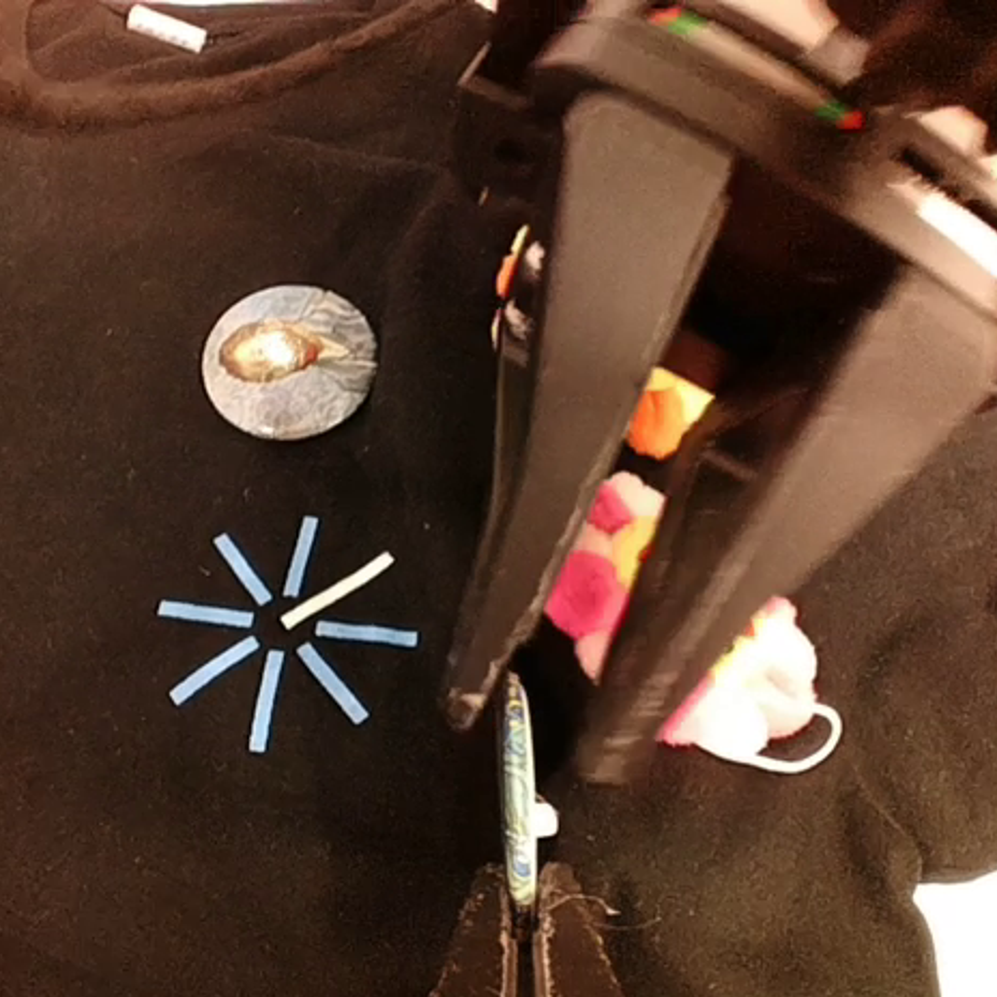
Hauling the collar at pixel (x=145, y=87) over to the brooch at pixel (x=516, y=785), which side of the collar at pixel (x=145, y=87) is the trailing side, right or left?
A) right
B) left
B) left
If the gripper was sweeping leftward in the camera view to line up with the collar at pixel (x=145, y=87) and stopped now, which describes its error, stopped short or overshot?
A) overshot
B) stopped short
B) stopped short
